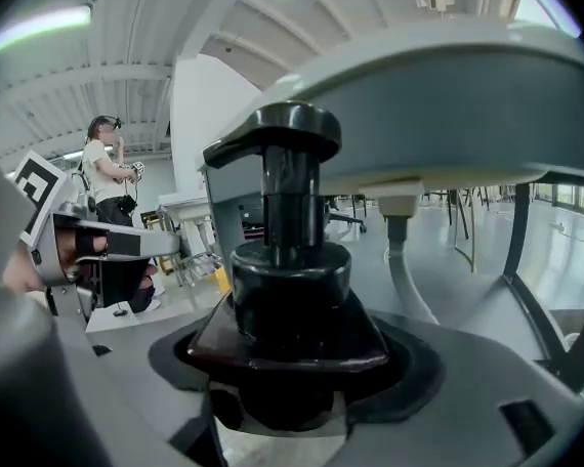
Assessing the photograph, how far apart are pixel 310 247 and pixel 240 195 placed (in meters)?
0.192

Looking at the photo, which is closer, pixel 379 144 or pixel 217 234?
pixel 379 144

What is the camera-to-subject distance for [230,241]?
340 millimetres

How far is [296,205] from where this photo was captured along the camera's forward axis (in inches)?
2.71

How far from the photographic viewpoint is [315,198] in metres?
0.070

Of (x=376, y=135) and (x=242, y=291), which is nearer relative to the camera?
(x=242, y=291)

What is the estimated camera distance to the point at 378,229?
4.005ft

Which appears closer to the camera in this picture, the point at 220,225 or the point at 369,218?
the point at 220,225

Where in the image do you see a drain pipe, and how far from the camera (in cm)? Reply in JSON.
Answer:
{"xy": [401, 251], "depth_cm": 26.0}

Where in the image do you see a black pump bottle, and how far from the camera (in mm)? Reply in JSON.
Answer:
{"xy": [291, 282], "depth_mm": 59}

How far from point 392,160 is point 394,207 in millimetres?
169

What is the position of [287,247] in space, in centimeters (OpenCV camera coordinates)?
(-0.2, 0.6, 7.0)

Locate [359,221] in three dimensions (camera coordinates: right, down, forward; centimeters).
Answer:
(56.6, -10.0, 124.3)

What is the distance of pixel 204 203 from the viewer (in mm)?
905

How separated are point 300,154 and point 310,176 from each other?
1.1cm

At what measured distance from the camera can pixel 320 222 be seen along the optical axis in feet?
0.242

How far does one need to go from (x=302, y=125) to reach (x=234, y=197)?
0.211 metres

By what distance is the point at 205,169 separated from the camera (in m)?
0.286

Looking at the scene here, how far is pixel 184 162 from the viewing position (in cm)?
128.9
